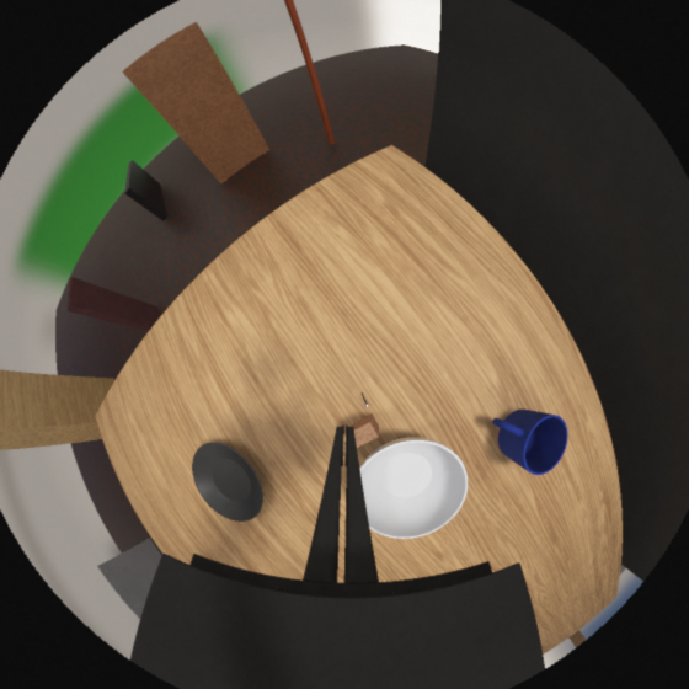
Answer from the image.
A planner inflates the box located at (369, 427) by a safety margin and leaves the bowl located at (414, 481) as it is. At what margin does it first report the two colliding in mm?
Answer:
16
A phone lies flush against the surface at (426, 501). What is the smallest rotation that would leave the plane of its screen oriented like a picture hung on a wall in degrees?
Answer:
48
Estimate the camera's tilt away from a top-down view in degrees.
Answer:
11
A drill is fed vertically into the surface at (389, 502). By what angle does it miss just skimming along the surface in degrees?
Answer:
51
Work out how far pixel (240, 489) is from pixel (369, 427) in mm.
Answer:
270
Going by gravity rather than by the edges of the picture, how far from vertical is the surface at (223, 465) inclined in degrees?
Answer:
89
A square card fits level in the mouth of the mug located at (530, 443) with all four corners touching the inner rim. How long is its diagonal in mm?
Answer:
75
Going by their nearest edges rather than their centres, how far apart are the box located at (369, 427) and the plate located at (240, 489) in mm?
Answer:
172
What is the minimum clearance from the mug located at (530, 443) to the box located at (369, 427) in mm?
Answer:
154
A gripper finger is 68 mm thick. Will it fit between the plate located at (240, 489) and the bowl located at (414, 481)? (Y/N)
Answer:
Y
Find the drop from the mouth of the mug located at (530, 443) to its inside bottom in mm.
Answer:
69
